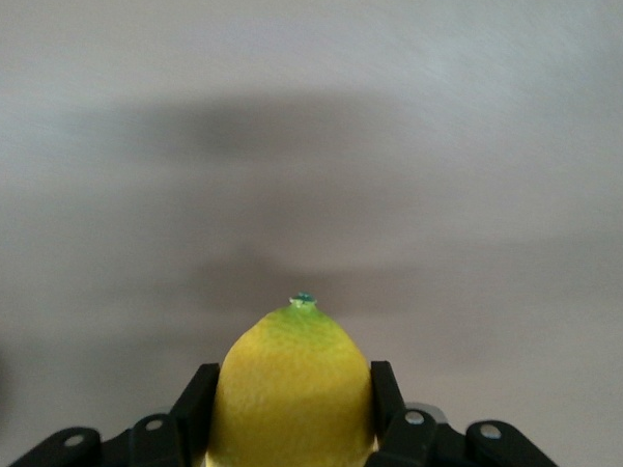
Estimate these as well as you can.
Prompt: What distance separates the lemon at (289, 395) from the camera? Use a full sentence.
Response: The estimated depth of the lemon at (289, 395) from the camera is 0.117 m.

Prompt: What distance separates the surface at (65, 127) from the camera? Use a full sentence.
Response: The estimated depth of the surface at (65, 127) from the camera is 0.226 m.

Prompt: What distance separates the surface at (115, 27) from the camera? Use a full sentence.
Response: The estimated depth of the surface at (115, 27) from the camera is 0.208 m.

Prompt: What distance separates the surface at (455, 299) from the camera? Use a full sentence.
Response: The estimated depth of the surface at (455, 299) from the camera is 0.235 m.

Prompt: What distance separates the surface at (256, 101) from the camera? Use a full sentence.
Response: The estimated depth of the surface at (256, 101) from the camera is 0.213 m.

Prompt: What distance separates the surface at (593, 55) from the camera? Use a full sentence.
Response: The estimated depth of the surface at (593, 55) from the camera is 0.190 m.

